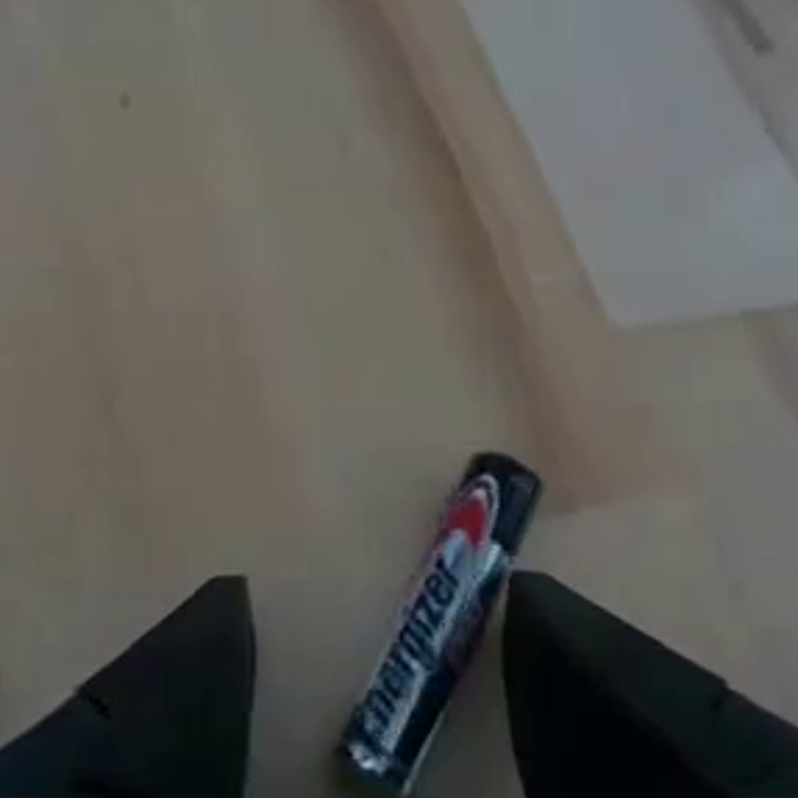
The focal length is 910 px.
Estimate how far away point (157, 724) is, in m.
0.07
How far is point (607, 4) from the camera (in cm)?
15.8
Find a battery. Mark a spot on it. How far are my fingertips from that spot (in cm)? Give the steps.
Where the fingertips would meet: pixel (360, 613), depth: about 10.9 cm
Battery: pixel (396, 718), depth: about 10.2 cm
Ahead = object depth - fingertip depth = 10.2 - 10.9 = -0.7 cm
Right of the fingertips: about 0.3 cm
Down from the fingertips: about 1.1 cm
Straight-line distance = sqrt(ahead^2 + right^2 + down^2) = sqrt((-0.7)^2 + 0.3^2 + 1.1^2) = 1.3 cm
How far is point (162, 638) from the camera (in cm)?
8.8
